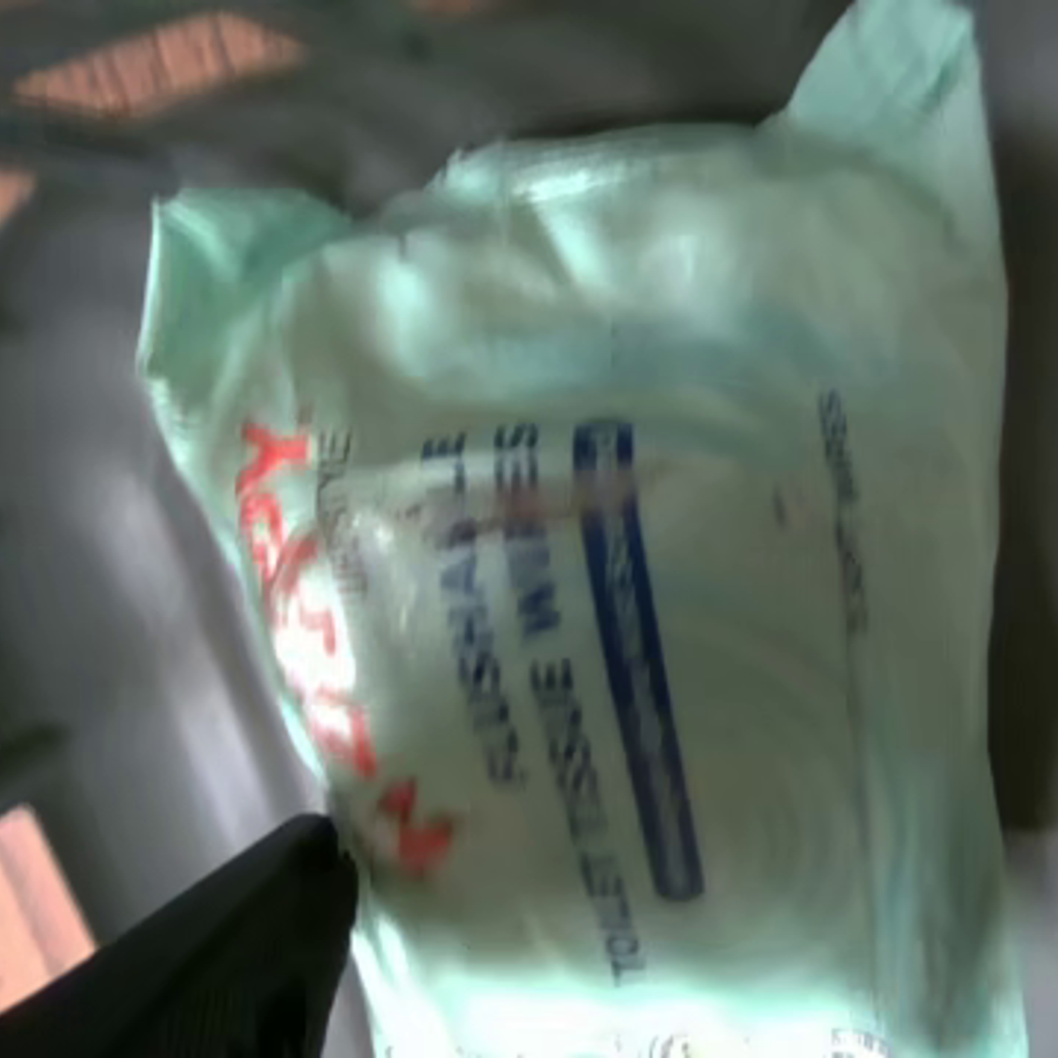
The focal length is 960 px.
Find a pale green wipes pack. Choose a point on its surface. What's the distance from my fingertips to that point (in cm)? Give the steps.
Where the fingertips would meet: at (651, 868), depth ≈ 9.5 cm
Pale green wipes pack: at (577, 409), depth ≈ 7.1 cm
Ahead = object depth - fingertip depth = 7.1 - 9.5 = -2.4 cm
Right of the fingertips ≈ -0.5 cm
Down from the fingertips ≈ -4.3 cm
Straight-line distance = sqrt(ahead^2 + right^2 + down^2) = sqrt((-2.4)^2 + (-0.5)^2 + (-4.3)^2) = 4.9 cm
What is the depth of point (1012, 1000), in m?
0.098
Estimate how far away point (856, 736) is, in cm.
7.8
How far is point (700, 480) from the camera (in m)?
0.070
